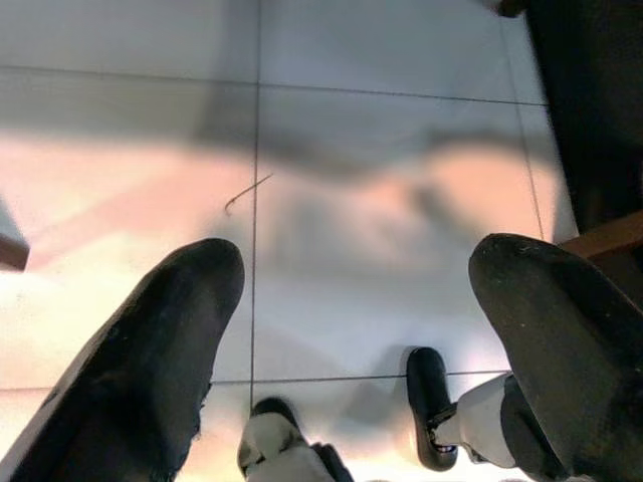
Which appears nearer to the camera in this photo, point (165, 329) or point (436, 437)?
point (165, 329)

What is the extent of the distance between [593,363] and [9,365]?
742 mm

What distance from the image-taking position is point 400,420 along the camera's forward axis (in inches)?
25.70

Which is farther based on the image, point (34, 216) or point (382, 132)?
point (382, 132)

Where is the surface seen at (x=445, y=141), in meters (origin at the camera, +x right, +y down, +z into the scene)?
(0.244, -0.203, 0.856)

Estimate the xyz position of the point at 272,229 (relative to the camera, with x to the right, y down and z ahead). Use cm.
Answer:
(-9.6, -1.6, 72.1)

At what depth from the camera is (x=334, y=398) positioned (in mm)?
644

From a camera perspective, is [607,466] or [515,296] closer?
[607,466]

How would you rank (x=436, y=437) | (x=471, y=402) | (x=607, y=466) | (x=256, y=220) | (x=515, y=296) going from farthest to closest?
(x=256, y=220)
(x=436, y=437)
(x=471, y=402)
(x=515, y=296)
(x=607, y=466)

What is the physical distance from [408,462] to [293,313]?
288 mm

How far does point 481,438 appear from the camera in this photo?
1.411 ft

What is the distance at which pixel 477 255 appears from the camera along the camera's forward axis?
4.06 inches

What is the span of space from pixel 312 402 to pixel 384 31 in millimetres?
771

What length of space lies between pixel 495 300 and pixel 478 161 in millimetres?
824

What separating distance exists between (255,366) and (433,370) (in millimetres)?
280

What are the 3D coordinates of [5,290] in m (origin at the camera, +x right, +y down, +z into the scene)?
(-0.485, 0.079, 0.614)

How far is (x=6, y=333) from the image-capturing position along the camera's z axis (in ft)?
1.962

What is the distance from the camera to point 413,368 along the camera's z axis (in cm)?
66.5

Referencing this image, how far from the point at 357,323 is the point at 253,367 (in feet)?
0.591

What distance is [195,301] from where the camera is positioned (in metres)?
0.075

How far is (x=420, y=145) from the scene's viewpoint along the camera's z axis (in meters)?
0.848

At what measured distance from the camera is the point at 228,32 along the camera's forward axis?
86.2 cm

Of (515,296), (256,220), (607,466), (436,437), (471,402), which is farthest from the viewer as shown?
(256,220)
